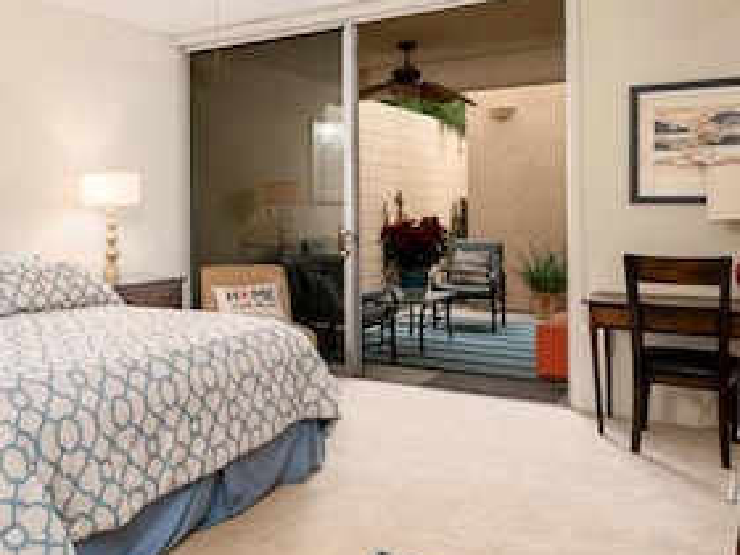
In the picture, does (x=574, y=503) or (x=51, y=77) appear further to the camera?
(x=51, y=77)

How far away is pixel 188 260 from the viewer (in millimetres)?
5831

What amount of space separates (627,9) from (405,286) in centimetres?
363

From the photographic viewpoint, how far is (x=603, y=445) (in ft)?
13.5

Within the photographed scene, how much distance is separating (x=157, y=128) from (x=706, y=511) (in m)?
4.03

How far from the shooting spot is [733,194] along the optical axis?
3.88m

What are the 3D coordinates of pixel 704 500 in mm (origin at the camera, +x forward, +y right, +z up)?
(3388, 1242, -845)

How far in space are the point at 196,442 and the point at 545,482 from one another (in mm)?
1555

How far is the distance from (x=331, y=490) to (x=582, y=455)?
4.17 ft

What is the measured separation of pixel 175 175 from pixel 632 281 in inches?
129

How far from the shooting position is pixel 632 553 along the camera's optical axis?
9.37 ft

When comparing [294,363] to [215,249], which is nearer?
[294,363]

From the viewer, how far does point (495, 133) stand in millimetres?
9226

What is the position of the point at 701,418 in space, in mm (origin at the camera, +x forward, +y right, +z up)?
(4503, 1650, -709)

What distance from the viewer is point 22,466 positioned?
206 centimetres

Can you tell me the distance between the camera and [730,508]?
10.8 ft

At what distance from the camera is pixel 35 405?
7.07ft

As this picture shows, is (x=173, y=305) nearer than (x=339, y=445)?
No

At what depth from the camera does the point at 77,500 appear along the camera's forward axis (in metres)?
2.23

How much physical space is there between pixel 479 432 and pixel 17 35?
3.42 metres

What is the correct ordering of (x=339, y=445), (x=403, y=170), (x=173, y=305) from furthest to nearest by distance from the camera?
(x=403, y=170)
(x=173, y=305)
(x=339, y=445)

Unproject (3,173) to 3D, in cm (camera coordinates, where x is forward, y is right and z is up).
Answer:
(428, -213, 61)

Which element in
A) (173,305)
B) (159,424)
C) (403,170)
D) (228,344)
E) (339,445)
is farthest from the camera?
(403,170)
